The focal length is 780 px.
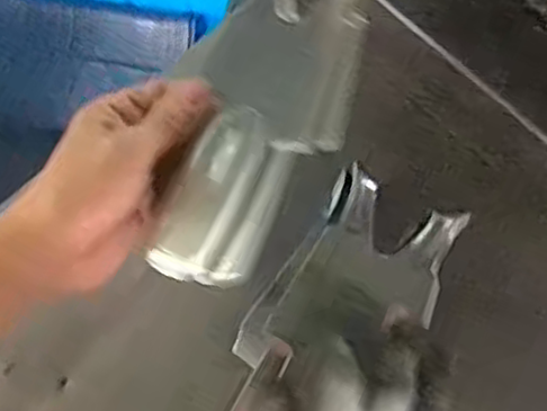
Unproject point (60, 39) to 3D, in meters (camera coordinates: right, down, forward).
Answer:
(-0.175, -0.136, 0.626)

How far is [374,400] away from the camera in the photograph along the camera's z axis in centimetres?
37.0

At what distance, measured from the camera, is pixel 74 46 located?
0.630 meters

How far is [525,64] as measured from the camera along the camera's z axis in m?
0.441

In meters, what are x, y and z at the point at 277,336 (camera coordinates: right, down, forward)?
(0.002, 0.070, 0.422)

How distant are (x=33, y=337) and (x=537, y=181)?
0.312 m

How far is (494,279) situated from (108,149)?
0.850 feet

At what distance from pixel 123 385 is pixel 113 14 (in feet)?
1.058

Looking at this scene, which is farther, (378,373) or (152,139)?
(378,373)

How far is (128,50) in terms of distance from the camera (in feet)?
2.084

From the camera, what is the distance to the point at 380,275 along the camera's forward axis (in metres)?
0.418

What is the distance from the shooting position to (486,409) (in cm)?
46.7

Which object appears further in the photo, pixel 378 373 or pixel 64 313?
pixel 64 313

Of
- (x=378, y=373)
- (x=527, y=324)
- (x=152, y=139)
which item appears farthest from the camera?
(x=527, y=324)

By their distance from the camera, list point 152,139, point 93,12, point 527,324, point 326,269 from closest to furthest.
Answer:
point 152,139 → point 326,269 → point 527,324 → point 93,12

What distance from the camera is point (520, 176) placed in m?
0.478

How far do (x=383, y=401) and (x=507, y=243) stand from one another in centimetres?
15.8

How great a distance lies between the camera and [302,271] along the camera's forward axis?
1.391 ft

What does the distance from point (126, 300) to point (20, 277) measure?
12.3cm

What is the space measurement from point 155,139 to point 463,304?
9.25 inches

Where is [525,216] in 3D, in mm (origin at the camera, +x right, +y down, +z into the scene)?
(151, 6, 478)

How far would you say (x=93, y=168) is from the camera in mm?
336
